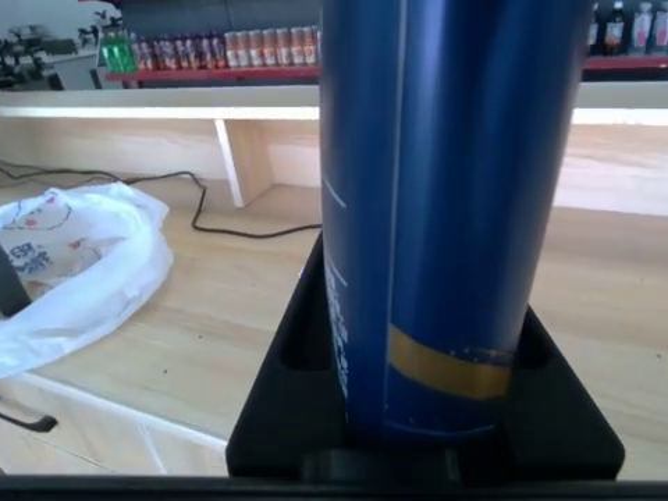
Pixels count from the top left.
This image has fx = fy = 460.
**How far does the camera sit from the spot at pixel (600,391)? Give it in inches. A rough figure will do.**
I'd estimate 14 in.

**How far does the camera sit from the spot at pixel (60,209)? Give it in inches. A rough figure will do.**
I'd estimate 24 in.

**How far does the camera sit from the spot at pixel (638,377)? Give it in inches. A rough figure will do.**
I'd estimate 14 in.

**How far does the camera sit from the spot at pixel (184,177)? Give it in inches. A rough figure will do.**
I'd estimate 35 in.

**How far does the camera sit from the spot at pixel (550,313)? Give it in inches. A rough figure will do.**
I'd estimate 17 in.

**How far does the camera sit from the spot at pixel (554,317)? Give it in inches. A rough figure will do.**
I'd estimate 17 in.

